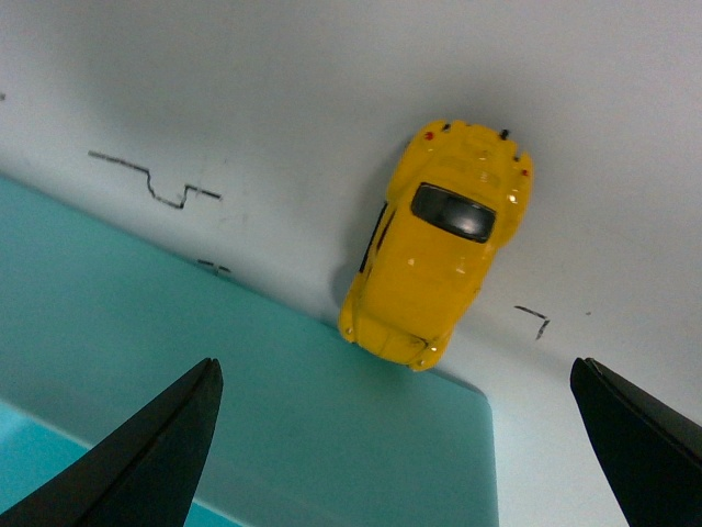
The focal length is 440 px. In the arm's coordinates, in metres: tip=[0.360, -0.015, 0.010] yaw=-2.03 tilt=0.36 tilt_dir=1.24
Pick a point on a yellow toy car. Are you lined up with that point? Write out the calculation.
Yellow toy car: at (439, 247)
Spot straight below the gripper: (432, 258)
Error right in the picture ≈ 0.001 m
Error up in the picture ≈ 0.004 m
Picture right, in the arm's axes = (cos(yaw), sin(yaw)) = (cos(-2.03), sin(-2.03)) = (-0.443, -0.896)
Picture up, in the arm's axes = (-sin(yaw), cos(yaw)) = (0.896, -0.443)
Move = error right * picture right + error up * picture up = 0.001 * (-0.443, -0.896) + 0.004 * (0.896, -0.443) = (0.003, -0.003) m
Target = tip + move = (0.360, -0.015) + (0.003, -0.003) = (0.363, -0.018) m
Length of the move = sqrt(0.003^2 + (-0.003)^2) = 0.004 m
Lined up (within 0.02 m)? 0.004 < 0.02, so yes
